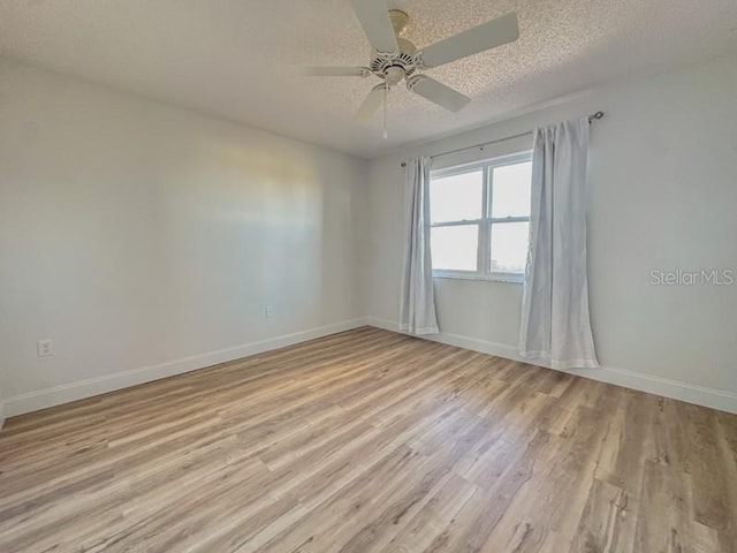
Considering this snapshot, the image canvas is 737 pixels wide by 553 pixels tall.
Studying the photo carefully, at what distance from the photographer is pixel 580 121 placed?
2.71 meters

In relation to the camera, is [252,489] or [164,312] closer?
[252,489]

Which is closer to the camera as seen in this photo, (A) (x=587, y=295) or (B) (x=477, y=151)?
(A) (x=587, y=295)

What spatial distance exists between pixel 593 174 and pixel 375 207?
2.61m

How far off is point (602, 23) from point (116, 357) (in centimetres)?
413

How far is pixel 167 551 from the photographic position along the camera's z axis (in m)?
1.21

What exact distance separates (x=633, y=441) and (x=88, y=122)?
4.37 metres

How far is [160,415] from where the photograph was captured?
221cm

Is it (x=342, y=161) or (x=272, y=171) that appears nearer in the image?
(x=272, y=171)

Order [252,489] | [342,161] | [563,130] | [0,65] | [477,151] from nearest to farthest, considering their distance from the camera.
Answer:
[252,489] < [0,65] < [563,130] < [477,151] < [342,161]

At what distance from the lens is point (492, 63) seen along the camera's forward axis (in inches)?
87.3

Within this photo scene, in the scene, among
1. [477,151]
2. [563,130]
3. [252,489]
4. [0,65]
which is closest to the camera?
[252,489]

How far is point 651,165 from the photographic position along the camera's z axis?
2.47m

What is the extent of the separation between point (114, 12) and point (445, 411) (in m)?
3.14

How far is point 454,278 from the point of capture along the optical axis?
3.77 m

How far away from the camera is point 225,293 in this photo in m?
3.26

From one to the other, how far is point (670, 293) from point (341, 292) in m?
3.37

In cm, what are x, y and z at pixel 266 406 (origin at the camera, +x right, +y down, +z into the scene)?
(-76, 96, 234)

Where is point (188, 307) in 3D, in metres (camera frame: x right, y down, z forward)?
(-1.72, 0.29, 3.01)

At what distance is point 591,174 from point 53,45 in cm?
402

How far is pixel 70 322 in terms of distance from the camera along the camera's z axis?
2416mm

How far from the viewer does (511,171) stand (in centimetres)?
328

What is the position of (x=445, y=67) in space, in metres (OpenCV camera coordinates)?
(0.55, -1.51, 2.28)
